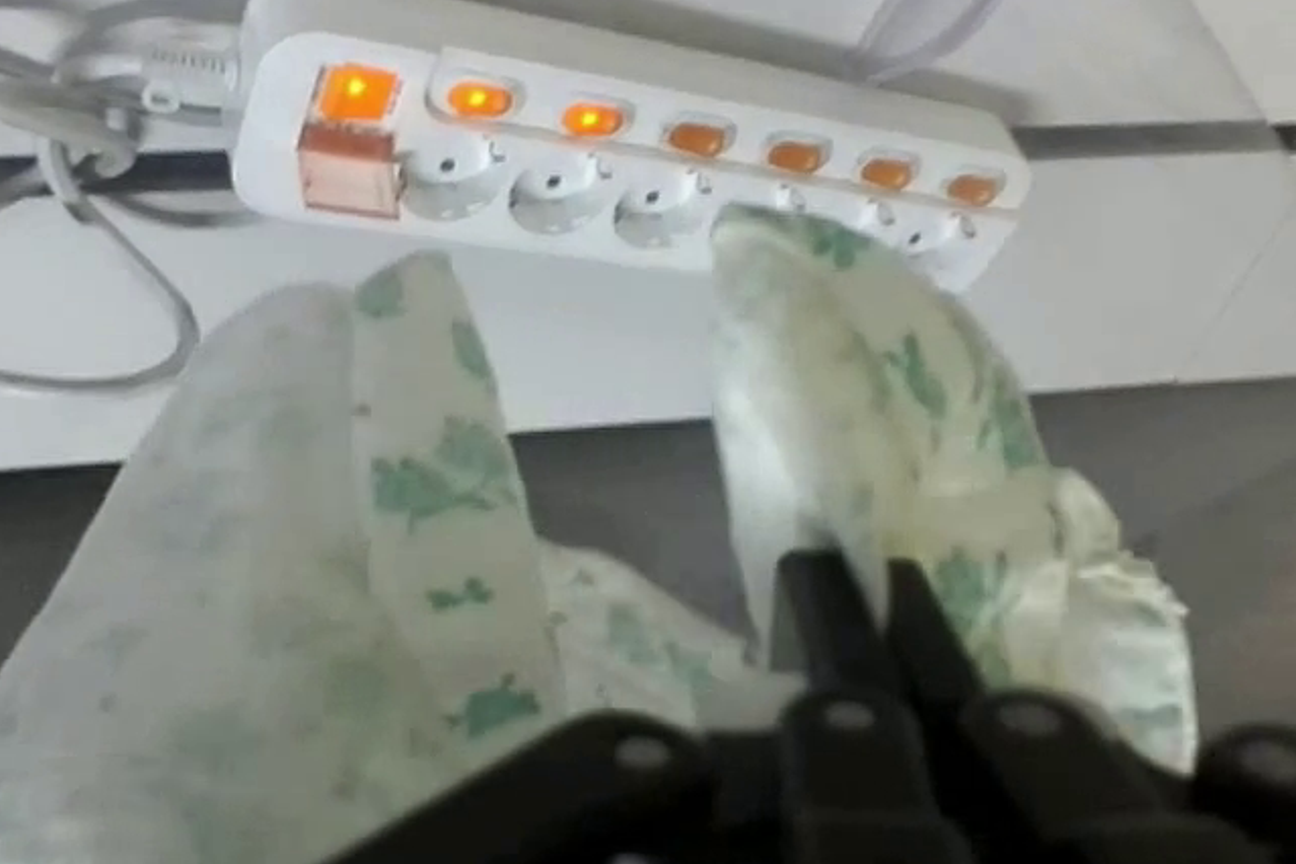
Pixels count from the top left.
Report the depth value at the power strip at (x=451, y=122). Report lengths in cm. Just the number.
50

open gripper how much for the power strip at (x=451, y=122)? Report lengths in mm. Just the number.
83

